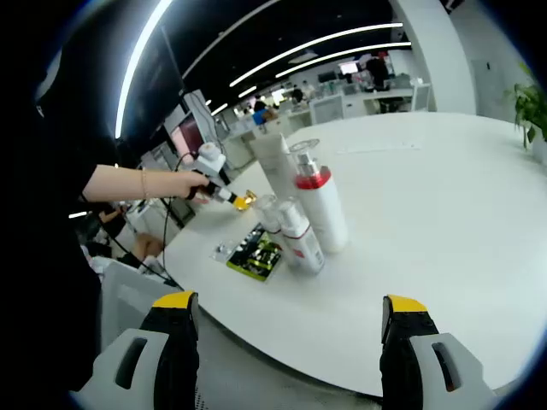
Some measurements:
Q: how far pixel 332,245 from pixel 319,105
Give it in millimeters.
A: Just about 1822 millimeters.
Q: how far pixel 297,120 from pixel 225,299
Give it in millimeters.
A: Just about 2720 millimeters.
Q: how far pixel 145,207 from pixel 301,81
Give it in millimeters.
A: Just about 5006 millimeters.
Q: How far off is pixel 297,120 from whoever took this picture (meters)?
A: Roughly 2.49 meters.
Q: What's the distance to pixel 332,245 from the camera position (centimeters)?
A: Estimated at 25 centimeters.
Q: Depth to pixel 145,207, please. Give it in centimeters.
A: It's 143 centimeters away.
